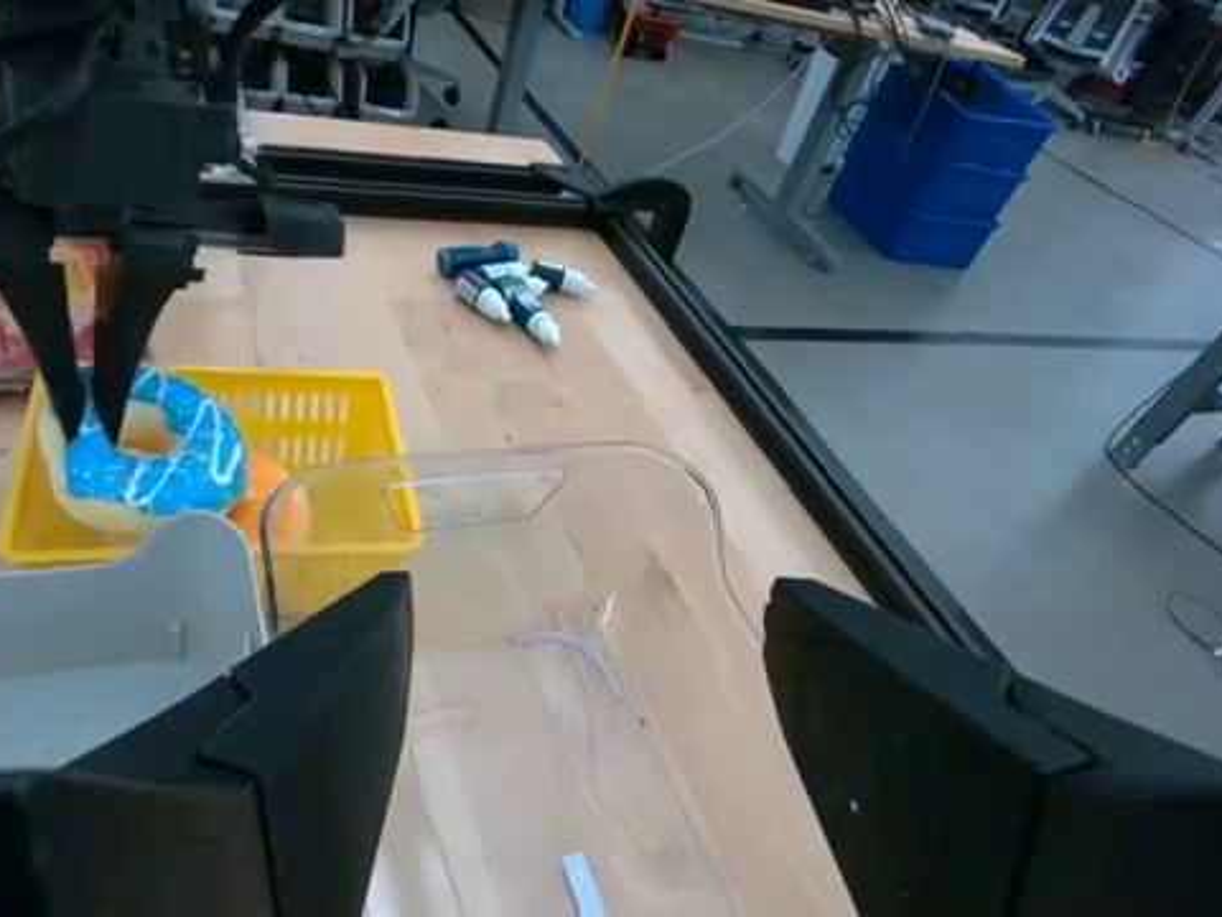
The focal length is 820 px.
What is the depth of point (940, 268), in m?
3.05
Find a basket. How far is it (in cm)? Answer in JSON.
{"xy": [316, 419], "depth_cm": 39.1}
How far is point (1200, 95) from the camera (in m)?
4.80
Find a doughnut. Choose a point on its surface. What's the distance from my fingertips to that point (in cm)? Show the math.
Where the fingertips would meet: at (585, 602), depth ≈ 10.9 cm
Doughnut: at (126, 487), depth ≈ 29.6 cm
Ahead = object depth − fingertip depth = 29.6 − 10.9 = 18.7 cm
Right of the fingertips ≈ -14.8 cm
Down from the fingertips ≈ -0.9 cm
Straight-line distance = √(ahead² + right² + down²) = √(18.7² + (-14.8)² + (-0.9)²) = 23.9 cm
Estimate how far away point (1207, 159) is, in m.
5.31
